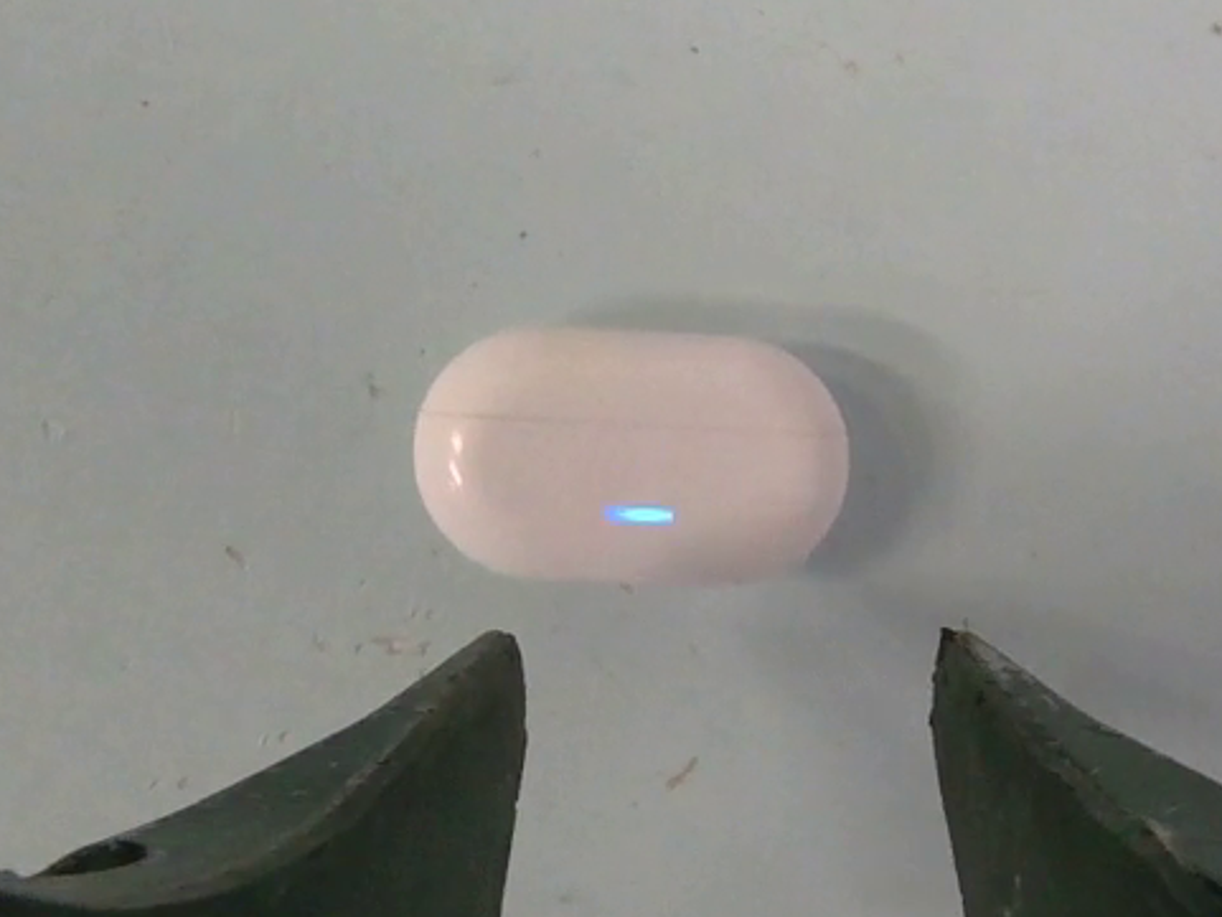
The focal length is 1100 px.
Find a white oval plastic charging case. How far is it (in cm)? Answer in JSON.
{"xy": [628, 450], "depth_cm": 15.7}
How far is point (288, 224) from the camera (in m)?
0.172
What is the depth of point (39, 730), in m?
0.178
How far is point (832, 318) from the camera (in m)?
0.187
